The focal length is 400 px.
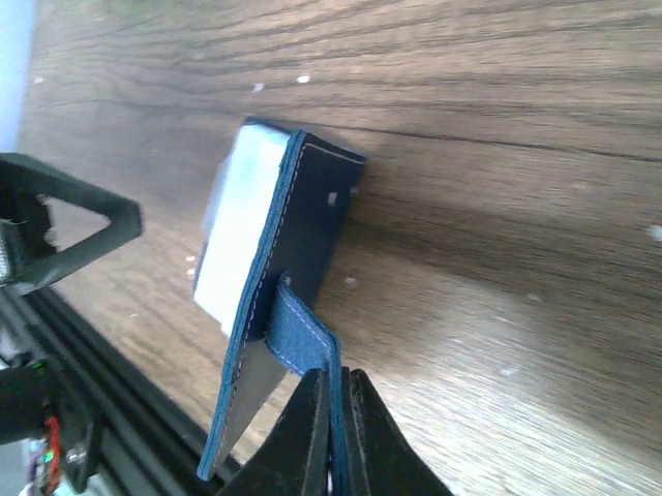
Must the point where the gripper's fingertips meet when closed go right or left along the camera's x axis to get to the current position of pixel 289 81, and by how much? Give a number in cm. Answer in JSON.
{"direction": "left", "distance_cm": 2.2}

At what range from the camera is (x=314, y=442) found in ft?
0.207

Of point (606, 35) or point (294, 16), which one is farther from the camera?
point (294, 16)

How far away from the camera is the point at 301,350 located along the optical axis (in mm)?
105

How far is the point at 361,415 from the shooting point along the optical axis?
0.230ft

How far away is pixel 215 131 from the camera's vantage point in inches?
9.43

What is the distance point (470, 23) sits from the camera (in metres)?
0.146

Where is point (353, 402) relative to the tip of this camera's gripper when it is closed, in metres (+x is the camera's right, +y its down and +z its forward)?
(0.003, -0.005, -0.019)

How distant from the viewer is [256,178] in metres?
0.179

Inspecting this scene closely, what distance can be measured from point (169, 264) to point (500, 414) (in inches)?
8.41

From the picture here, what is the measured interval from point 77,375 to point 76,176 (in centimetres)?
18.1

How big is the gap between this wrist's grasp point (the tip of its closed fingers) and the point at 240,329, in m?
0.036

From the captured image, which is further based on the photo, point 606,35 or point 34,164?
point 34,164

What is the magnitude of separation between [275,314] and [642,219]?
0.356ft

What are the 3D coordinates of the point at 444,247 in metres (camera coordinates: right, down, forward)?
(0.042, 0.000, 0.148)

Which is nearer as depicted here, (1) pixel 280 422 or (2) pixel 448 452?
(1) pixel 280 422

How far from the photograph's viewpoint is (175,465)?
0.820 feet

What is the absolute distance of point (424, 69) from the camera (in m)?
0.156

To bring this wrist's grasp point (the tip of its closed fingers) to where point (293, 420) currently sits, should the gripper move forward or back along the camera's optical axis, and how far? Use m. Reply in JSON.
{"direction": "back", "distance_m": 0.027}

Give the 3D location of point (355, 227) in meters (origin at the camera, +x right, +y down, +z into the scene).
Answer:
(0.011, -0.009, 0.173)

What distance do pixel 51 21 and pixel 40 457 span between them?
1.480ft

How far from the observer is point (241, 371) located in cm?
12.0

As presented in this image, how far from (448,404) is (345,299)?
0.058 metres

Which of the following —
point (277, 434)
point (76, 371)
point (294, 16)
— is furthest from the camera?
point (76, 371)

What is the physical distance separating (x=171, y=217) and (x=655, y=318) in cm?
25.2

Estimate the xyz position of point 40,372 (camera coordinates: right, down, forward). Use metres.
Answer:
(-0.254, 0.110, 0.352)

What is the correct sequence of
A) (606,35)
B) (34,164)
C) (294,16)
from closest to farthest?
(606,35) → (34,164) → (294,16)
